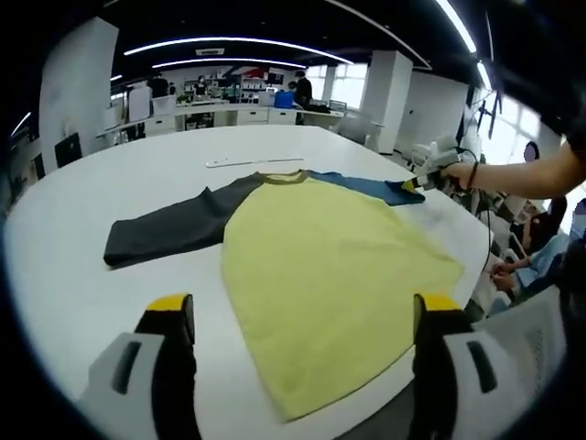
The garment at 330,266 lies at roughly 24 cm from the camera.
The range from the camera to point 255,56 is 460 cm.
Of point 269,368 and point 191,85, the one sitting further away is point 191,85.
